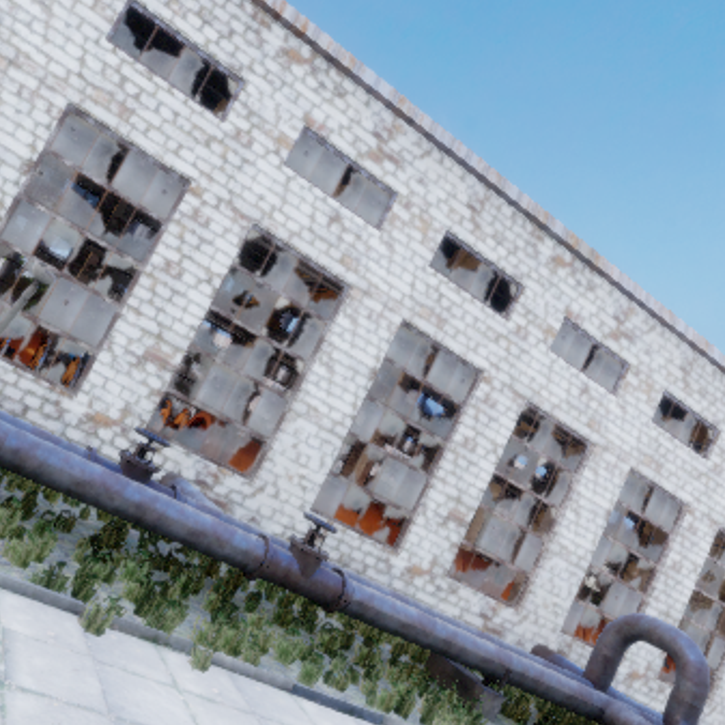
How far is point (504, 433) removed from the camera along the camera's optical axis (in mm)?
19134

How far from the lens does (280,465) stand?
15829mm

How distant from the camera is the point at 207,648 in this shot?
25.8 feet

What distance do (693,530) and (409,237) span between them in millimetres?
13533

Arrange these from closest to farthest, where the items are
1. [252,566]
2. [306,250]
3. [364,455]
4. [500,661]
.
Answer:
[252,566], [500,661], [306,250], [364,455]

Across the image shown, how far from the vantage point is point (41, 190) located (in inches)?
1133

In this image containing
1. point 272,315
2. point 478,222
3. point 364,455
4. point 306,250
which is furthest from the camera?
point 364,455

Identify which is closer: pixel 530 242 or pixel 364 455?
pixel 530 242

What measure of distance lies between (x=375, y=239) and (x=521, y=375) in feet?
18.7

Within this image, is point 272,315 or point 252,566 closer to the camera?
point 252,566

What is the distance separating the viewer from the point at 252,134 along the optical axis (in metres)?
14.8

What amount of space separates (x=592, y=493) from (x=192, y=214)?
45.4 ft

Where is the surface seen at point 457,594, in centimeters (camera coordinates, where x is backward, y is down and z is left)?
(-1880, 606, -233)

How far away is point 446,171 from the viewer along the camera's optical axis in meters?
17.5

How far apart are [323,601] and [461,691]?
406cm

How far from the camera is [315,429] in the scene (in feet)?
53.2

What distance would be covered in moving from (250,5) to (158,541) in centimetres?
1136

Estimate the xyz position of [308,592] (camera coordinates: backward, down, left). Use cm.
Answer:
(-1139, 377, 94)

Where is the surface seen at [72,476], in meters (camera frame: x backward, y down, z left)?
(-9.21, 1.61, 4.11)

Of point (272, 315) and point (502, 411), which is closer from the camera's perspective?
point (502, 411)

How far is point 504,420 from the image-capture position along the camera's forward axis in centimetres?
1910

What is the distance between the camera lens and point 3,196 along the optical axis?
12253 mm

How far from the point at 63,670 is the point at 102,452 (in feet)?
27.1
